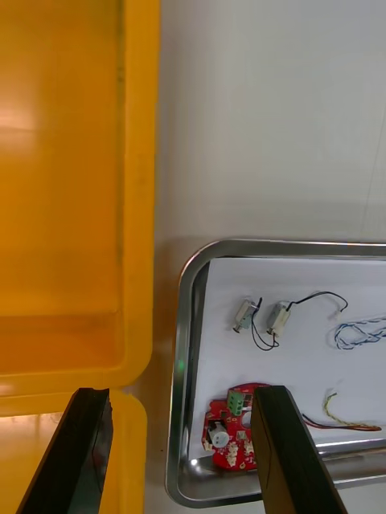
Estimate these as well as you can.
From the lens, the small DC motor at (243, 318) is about 26.9 centimeters away.
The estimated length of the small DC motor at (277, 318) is 3.0 centimeters.
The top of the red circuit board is 1.9 centimeters above the table.
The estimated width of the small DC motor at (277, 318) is 1.7 centimeters.
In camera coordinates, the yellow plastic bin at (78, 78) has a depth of 20.7 centimeters.
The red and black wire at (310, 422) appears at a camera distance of 32.6 centimeters.
